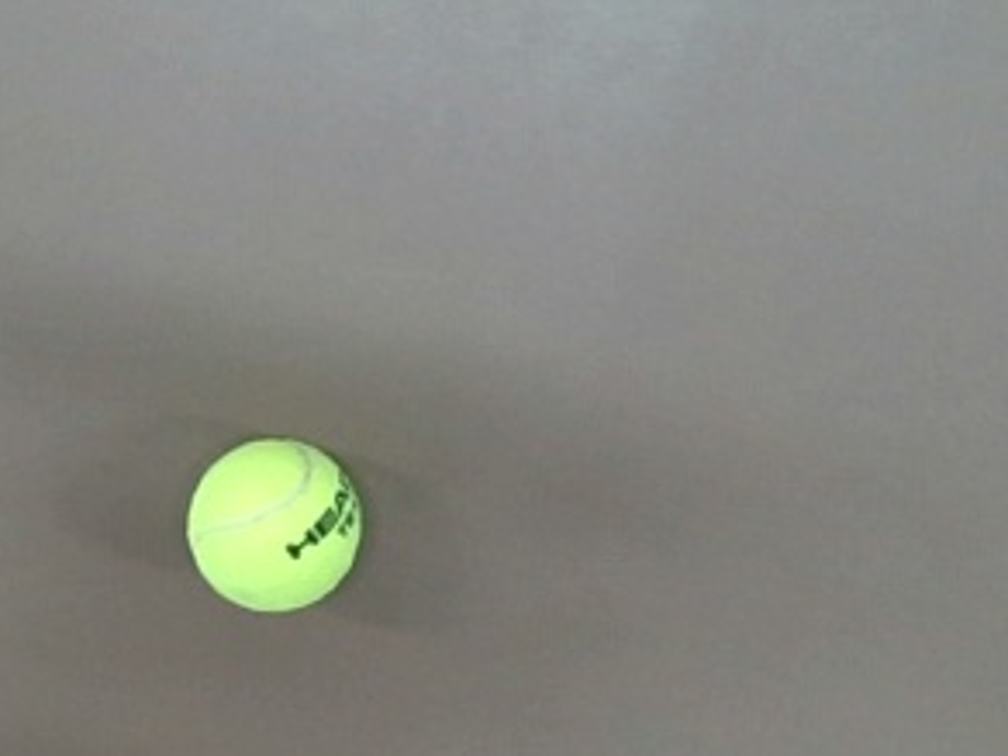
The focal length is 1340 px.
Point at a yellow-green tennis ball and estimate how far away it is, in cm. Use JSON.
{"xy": [277, 519], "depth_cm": 46.5}
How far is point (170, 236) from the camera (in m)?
0.529
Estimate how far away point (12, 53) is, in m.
0.518
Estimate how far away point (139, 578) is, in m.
0.560
